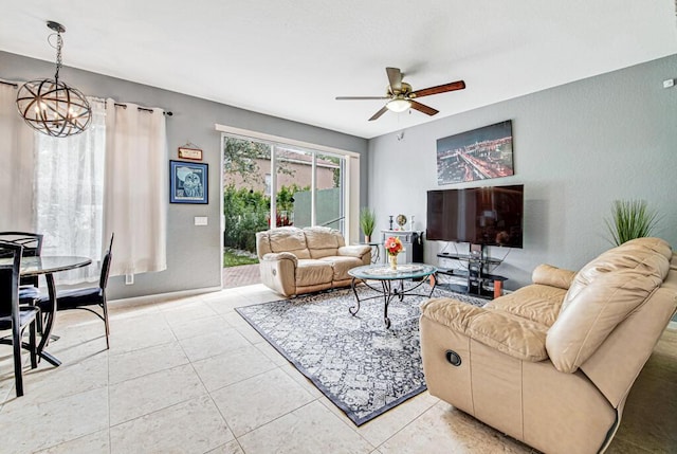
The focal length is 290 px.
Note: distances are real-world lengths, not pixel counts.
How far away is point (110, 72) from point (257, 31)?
81.6 inches

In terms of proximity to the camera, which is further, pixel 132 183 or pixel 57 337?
pixel 132 183

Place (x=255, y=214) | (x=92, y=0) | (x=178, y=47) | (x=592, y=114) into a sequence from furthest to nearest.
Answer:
(x=255, y=214) → (x=592, y=114) → (x=178, y=47) → (x=92, y=0)

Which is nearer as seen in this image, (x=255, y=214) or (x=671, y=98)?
(x=671, y=98)

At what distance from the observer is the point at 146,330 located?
2797mm

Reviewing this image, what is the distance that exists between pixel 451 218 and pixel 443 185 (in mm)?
704

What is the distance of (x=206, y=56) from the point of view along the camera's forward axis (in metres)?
2.99

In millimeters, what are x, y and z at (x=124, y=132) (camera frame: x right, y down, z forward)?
(-2527, -1111, 3449)

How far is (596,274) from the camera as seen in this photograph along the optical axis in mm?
1421

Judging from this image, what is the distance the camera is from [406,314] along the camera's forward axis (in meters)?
3.16

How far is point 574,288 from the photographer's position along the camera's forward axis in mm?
1740

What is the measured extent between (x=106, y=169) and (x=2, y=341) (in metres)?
2.08

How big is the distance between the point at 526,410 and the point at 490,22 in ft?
9.07

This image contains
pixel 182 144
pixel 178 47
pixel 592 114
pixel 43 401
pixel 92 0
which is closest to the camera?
pixel 43 401

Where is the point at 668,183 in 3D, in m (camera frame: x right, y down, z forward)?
(3.23, -0.43, 2.87)

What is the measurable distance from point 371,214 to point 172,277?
3704 millimetres

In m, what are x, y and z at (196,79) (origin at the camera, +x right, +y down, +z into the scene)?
(-1.71, -1.77, 3.52)

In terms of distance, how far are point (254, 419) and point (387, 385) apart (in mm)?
821

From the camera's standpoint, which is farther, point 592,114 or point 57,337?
point 592,114

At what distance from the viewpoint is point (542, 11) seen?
2271 mm

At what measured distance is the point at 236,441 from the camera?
4.70ft

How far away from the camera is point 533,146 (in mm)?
3773

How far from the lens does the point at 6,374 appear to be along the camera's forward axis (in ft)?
6.62
